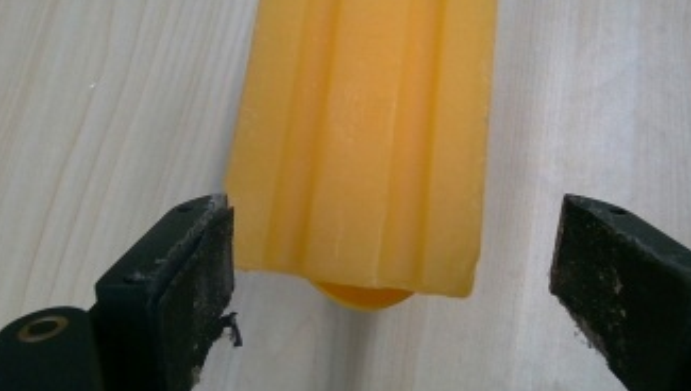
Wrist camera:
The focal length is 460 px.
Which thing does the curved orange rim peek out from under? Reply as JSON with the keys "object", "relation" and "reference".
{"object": "curved orange rim", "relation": "under", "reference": "orange ridged block"}
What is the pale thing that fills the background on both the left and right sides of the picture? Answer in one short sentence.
It is a light surface with a wood grain.
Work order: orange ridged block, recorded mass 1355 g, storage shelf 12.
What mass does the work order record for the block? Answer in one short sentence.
The recorded mass is 1355 g.
What depth would a depth sensor at the camera report for the surface at (319, 139), in metres? No need to be exact.
Somewhere near 0.13m.
The surface at (426, 217) is how far from the camera, in metres? No need to be exact.
The surface at (426, 217) sits about 0.12m away.
Of the surface at (649, 166) and the orange ridged block at (364, 115), which sits deeper in the scene?
The surface at (649, 166), I'd say.
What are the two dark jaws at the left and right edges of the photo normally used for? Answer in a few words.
Gripping and holding objects
The surface at (154, 28) is how far from the camera, in metres? No need to be exact.
That's 0.24m.
